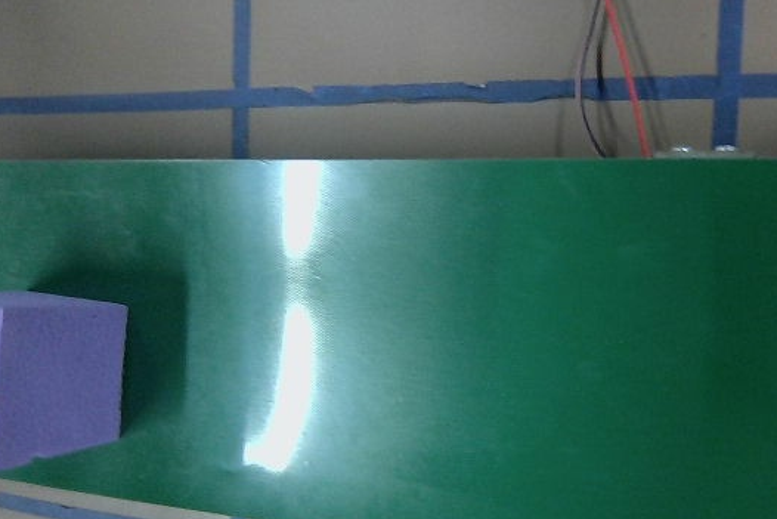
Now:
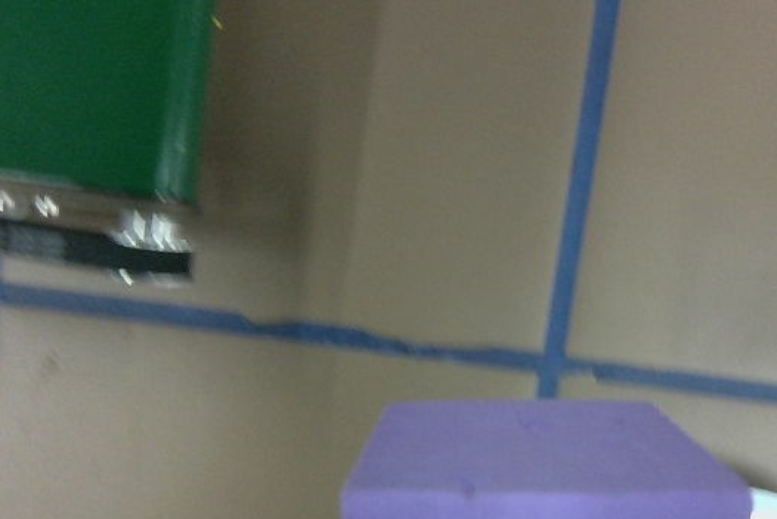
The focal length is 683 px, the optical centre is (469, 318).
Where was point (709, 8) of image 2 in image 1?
out of view
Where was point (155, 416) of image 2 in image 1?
out of view
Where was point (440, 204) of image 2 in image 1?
out of view
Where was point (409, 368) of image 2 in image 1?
out of view
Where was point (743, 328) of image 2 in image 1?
out of view
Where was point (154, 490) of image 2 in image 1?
out of view
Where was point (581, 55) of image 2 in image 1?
out of view
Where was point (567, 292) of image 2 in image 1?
out of view
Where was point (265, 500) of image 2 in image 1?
out of view
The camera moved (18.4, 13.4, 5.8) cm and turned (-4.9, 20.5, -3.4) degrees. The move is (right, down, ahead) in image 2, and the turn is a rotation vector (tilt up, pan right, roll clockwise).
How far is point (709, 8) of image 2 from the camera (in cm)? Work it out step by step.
In image 1: out of view, so can't triangulate
Estimated depth ≈ 28.6 cm
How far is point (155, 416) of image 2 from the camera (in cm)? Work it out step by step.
In image 1: out of view, so can't triangulate
Estimated depth ≈ 29.2 cm
